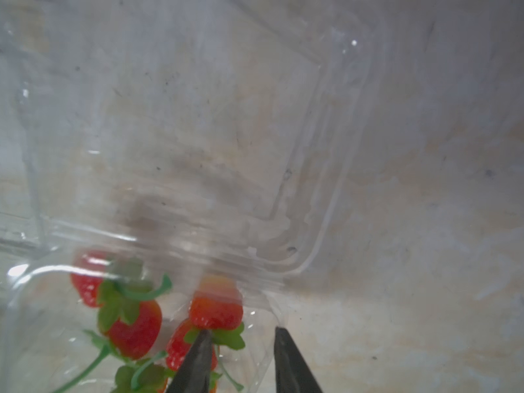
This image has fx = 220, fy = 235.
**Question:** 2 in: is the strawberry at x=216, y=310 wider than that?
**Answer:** no

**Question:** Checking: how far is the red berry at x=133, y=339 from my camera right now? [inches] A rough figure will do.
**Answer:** 4

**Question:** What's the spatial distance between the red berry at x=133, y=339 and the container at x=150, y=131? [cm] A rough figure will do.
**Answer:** 9

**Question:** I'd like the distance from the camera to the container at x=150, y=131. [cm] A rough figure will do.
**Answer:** 10

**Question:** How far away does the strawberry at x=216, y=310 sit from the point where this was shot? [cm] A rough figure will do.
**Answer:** 10

